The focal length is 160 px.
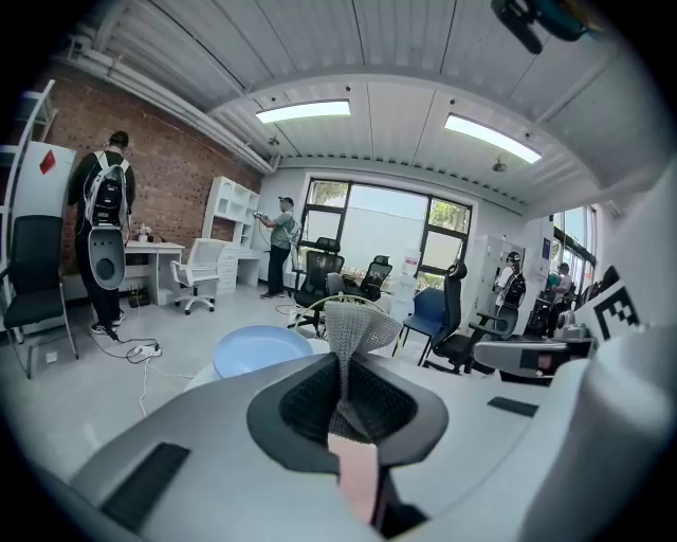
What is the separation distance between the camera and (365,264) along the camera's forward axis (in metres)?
3.142

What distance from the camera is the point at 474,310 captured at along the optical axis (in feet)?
7.016

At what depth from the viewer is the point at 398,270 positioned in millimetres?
3011

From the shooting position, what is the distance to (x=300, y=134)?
7.166 feet

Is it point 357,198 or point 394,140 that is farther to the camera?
point 357,198

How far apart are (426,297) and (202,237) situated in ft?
11.359

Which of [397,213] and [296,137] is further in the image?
[397,213]

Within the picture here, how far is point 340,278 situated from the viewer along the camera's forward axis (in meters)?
1.569

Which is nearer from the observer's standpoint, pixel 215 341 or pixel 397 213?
pixel 215 341

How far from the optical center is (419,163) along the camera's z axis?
7.693 ft

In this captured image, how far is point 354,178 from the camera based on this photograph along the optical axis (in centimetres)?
293.0

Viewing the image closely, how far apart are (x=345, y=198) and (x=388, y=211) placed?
0.925 metres

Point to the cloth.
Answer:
[353, 331]

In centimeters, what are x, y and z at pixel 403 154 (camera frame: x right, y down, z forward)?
(106.3, -199.7, 221.9)

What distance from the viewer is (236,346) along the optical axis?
369 mm

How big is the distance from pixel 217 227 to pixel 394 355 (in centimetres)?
338.8

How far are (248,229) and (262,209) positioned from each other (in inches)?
24.84

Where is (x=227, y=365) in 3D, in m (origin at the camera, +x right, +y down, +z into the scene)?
(-0.262, 0.217, 0.299)
